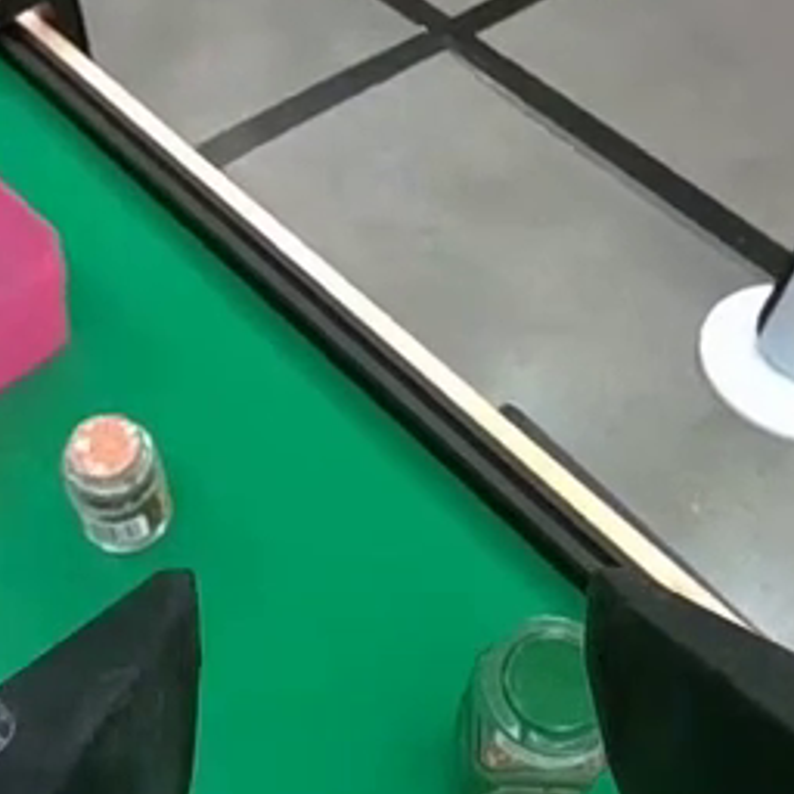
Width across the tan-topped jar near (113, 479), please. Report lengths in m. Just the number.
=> 0.040
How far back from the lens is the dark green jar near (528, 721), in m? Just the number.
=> 0.308
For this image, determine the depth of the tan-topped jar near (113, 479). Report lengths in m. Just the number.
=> 0.414
